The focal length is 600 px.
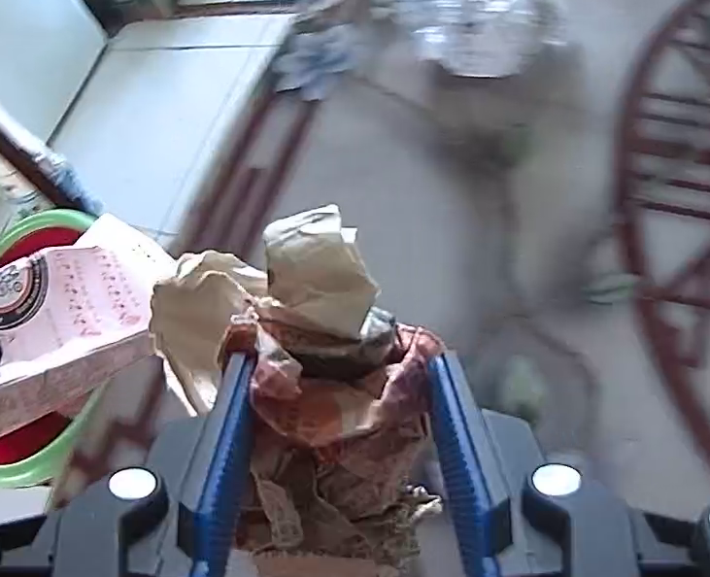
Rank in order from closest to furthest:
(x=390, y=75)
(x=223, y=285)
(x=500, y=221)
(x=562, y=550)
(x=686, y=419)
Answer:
(x=562, y=550) < (x=223, y=285) < (x=686, y=419) < (x=500, y=221) < (x=390, y=75)

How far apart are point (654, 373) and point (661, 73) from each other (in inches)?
7.12

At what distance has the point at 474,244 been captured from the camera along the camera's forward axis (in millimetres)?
295

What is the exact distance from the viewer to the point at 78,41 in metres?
1.619

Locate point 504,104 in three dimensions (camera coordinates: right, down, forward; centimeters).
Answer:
(8.6, -10.4, 32.4)

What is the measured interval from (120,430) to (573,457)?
230 mm

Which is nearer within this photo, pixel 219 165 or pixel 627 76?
pixel 627 76

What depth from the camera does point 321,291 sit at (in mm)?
117

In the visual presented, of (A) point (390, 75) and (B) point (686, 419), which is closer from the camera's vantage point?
(B) point (686, 419)

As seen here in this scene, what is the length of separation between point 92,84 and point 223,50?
1.562 ft

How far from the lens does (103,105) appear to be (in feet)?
5.287

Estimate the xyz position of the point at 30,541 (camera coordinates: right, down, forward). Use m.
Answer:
(-0.046, 0.038, 0.072)

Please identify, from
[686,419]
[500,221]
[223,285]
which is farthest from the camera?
[500,221]

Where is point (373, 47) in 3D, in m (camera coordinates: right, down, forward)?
(0.012, -0.158, 0.369)

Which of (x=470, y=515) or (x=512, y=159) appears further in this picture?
(x=512, y=159)

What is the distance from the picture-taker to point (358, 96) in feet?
1.163

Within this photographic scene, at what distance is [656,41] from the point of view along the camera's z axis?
31.3 centimetres

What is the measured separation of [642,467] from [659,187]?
14.2 centimetres

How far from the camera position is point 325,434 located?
112 mm

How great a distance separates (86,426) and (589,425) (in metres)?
0.264

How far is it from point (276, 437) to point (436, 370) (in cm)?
3.5

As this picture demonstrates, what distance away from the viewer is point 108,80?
1.662 m

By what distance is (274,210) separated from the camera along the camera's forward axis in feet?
1.102
